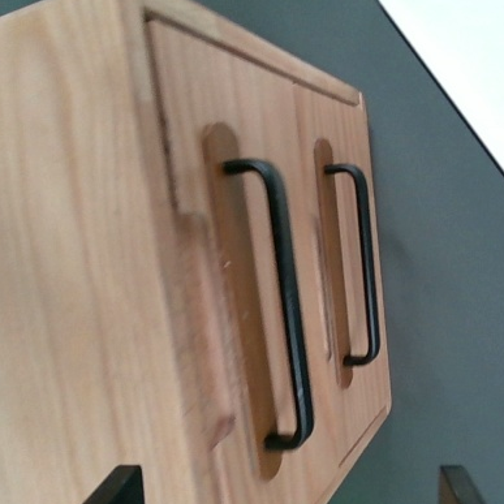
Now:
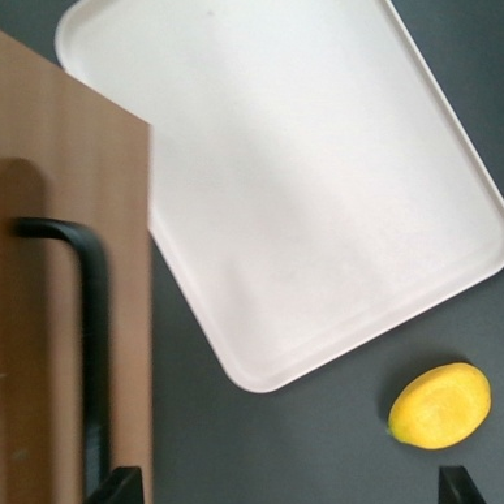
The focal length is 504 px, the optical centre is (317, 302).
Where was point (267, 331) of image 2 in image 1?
out of view
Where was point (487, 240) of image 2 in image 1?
out of view
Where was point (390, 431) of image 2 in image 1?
out of view
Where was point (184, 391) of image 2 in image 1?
out of view
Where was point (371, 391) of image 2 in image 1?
out of view
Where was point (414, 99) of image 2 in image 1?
out of view
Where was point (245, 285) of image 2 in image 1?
out of view
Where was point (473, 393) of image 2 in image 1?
out of view
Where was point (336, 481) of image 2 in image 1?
out of view
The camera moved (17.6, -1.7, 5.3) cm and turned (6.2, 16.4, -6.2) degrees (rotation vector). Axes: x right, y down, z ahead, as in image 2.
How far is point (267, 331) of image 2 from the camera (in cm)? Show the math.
Same point in image 1: out of view, so can't triangulate
Depth by eye ≈ 44.5 cm
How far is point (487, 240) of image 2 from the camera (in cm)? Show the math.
Same point in image 1: out of view, so can't triangulate
Depth by eye ≈ 40.8 cm
